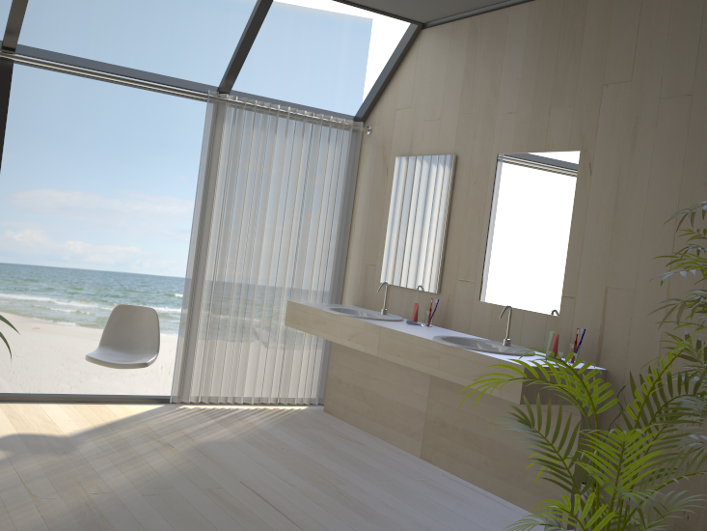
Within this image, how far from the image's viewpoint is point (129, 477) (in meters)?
4.04

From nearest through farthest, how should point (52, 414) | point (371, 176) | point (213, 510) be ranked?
point (213, 510) → point (52, 414) → point (371, 176)

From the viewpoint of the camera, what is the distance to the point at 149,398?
567cm

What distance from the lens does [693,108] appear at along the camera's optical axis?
3850 millimetres

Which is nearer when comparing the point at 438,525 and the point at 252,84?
the point at 438,525

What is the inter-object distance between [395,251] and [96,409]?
2.17 meters

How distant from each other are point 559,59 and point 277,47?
39.5ft

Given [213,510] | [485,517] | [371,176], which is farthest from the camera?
[371,176]

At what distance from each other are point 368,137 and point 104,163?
10151mm

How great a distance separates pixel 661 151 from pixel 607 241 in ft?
1.68

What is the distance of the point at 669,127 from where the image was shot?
395 centimetres

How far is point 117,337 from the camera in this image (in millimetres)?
5246

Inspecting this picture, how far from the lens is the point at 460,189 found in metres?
5.25

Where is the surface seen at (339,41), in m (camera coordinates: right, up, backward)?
(-0.28, 4.29, -16.22)

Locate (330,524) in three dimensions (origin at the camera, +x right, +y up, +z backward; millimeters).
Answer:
(-101, -1126, -3737)

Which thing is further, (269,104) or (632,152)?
(269,104)

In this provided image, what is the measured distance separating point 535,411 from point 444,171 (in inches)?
67.7

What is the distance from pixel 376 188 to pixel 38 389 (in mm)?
11061

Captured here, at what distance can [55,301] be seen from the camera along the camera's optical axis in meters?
15.1

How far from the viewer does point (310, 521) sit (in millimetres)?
3739

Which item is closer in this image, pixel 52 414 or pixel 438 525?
pixel 438 525

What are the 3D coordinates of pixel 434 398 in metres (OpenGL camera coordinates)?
(0.48, -0.78, -5.06)

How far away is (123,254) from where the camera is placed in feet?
50.7
